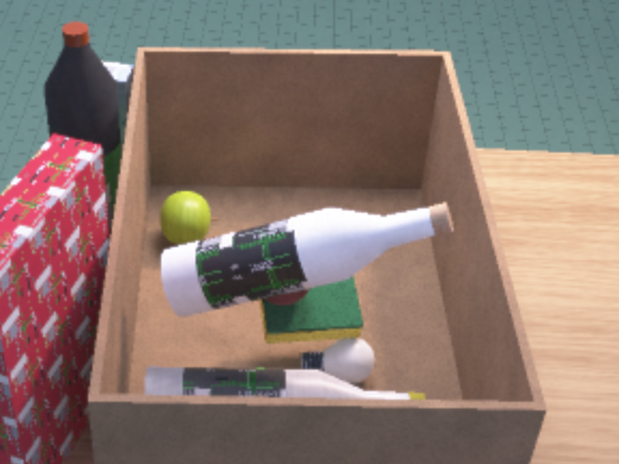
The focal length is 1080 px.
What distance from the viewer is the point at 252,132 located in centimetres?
147.2

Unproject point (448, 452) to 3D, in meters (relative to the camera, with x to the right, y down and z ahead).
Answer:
(0.125, 0.200, 0.994)

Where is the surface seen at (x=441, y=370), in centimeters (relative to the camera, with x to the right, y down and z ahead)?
(15.4, 16.3, 128.5)

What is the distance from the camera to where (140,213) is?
1.362 metres

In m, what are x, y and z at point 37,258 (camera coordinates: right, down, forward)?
(-0.245, 0.024, 0.961)

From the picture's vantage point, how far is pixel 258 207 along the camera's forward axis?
1498 mm

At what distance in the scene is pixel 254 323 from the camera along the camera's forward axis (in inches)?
52.13

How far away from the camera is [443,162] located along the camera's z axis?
139.1cm

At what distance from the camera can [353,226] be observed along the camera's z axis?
1.101m

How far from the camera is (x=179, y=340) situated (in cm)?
129.3

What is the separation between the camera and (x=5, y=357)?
0.944 metres

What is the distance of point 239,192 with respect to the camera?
1521 mm

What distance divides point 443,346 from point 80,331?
1.480ft
